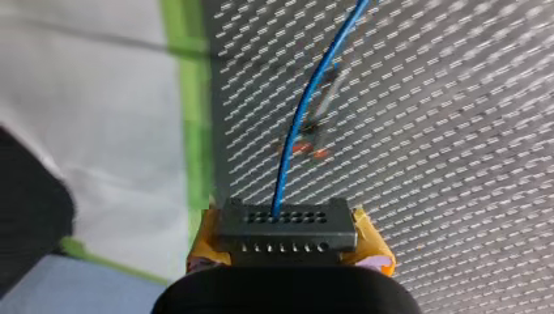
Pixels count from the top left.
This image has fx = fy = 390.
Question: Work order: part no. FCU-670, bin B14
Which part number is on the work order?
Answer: The part number is FCU-670.

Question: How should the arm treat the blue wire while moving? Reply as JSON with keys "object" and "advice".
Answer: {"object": "blue wire", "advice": "Move slowly, leave slack, and avoid pulling or sharply bending it."}

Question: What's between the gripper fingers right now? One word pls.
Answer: Connector

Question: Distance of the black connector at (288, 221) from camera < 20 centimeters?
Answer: yes

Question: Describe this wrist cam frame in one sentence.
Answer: A gripper with yellowish-orange fingers is over a shiny textured grey surface, with a strip of green along a pale area to the left.

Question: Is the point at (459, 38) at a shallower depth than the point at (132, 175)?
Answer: yes

